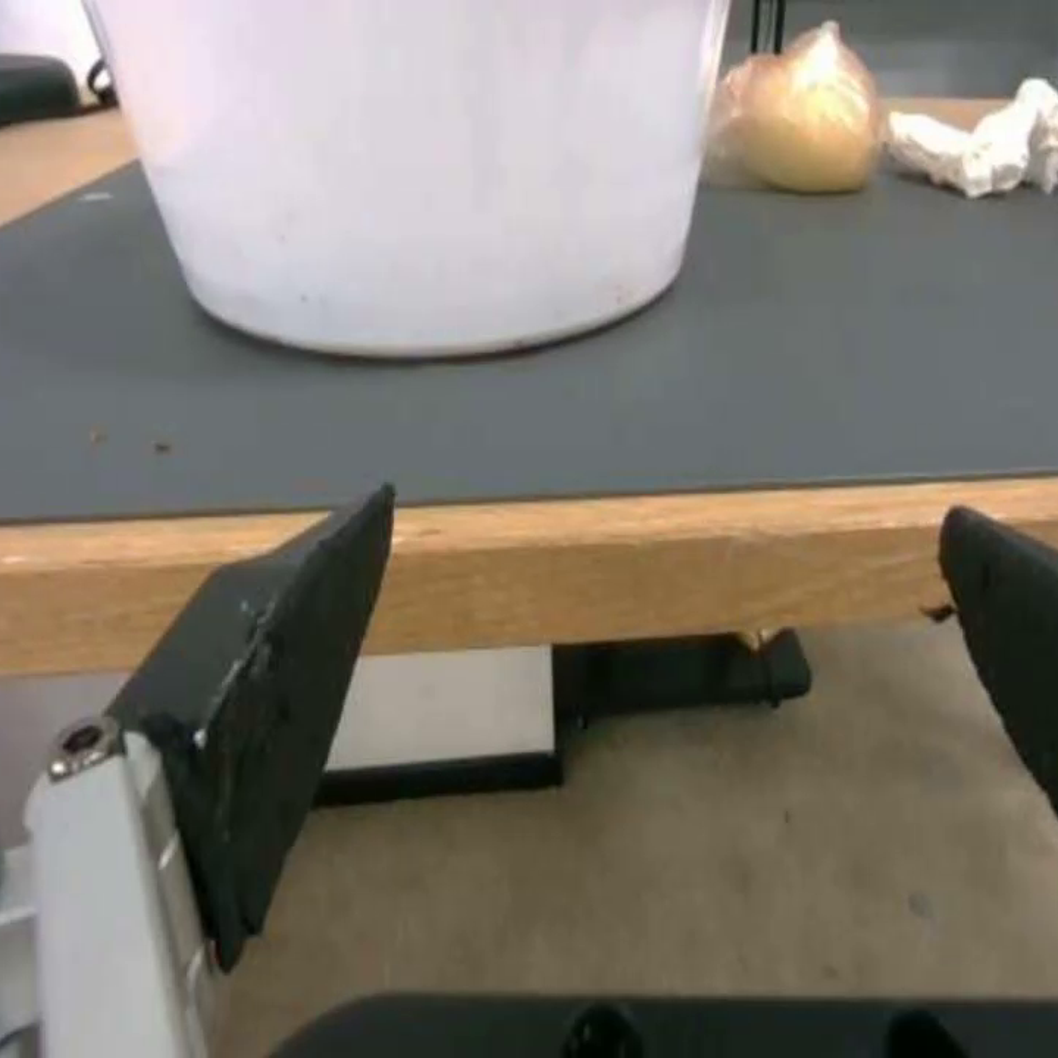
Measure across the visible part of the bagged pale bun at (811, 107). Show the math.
Real span ≈ 7.7 cm
Opposite edges: (735, 107), (877, 107)
Apparent span = 877 − 735 = 142 px
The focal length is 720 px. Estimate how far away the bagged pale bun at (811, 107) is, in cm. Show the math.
Depth = focal length × real span ÷ apparent span = 720 × 7.7 ÷ 142 = 39.0 cm
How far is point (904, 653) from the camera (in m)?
1.356
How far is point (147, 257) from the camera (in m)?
0.290
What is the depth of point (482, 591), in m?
0.164
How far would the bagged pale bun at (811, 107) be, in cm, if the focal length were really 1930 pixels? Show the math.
Depth = focal length × real span ÷ apparent span = 1930 × 7.7 ÷ 142 = 104.7 cm
